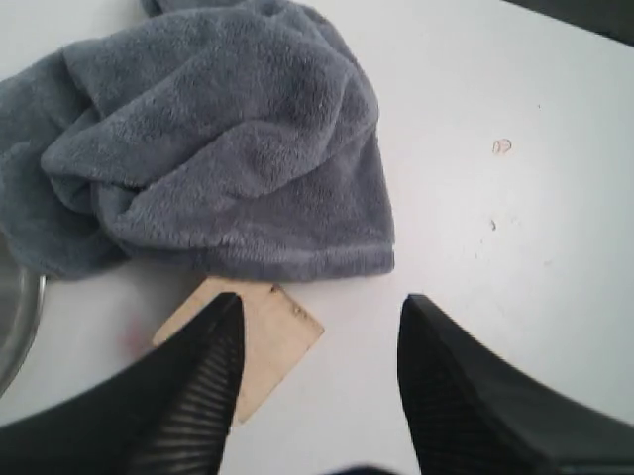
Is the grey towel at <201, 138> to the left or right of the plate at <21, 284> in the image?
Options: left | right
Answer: right
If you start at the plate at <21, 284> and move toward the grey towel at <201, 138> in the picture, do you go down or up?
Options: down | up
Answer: up
